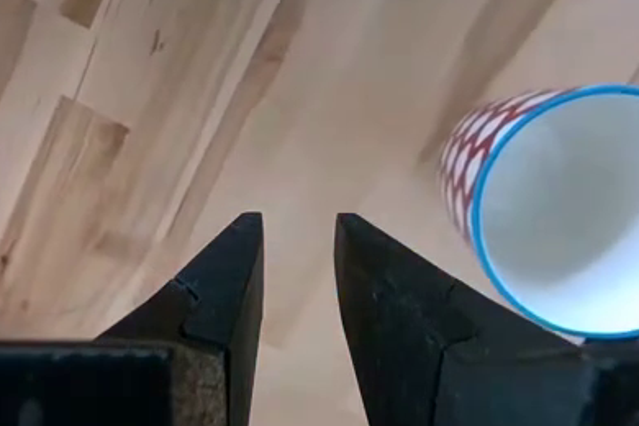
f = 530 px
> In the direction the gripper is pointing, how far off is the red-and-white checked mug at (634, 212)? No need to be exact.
0.09 m.
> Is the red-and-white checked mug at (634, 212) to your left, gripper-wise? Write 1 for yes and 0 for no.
0
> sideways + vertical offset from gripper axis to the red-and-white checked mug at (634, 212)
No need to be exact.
Right by 0.14 m, down by 0.04 m.
